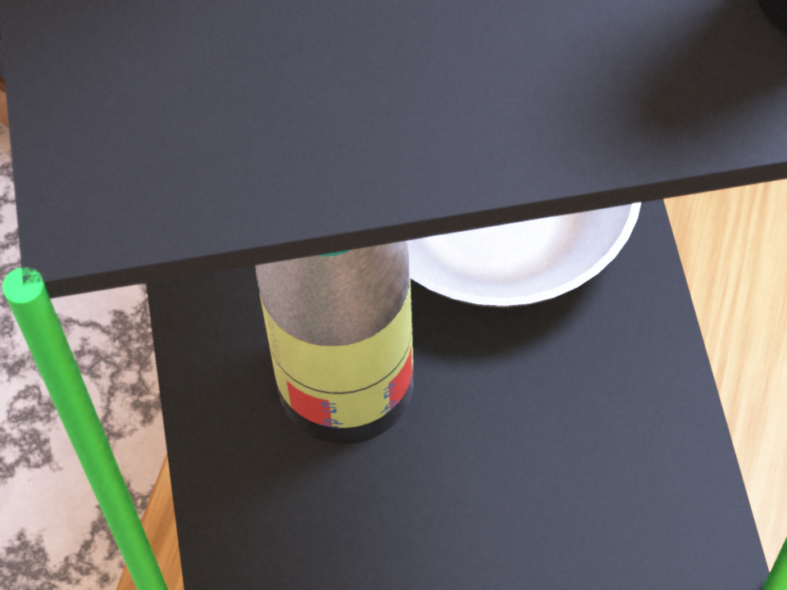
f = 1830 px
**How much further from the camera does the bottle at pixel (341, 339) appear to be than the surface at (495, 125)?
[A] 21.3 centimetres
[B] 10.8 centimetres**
A

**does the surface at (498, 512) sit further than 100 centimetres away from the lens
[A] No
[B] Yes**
A

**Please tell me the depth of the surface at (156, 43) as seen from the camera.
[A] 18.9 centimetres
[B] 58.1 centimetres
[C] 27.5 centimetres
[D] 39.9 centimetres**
D

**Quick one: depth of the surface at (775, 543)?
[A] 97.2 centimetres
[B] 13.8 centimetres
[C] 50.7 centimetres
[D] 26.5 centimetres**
A

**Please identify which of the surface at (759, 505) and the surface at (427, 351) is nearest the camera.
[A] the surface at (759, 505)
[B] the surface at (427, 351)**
B

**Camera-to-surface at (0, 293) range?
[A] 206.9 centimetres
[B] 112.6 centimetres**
A

